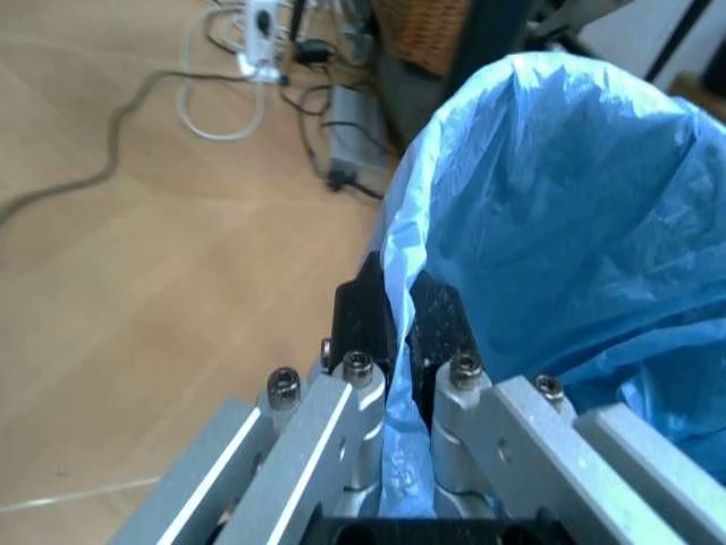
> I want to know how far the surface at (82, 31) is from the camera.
Roughly 89.1 cm
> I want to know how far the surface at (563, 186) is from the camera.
Roughly 18.6 cm
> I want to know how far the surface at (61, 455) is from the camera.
Roughly 43.5 cm
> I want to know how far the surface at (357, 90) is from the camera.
Roughly 108.7 cm
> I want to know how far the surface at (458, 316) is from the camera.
Roughly 10.7 cm
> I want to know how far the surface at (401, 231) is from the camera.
Roughly 11.3 cm
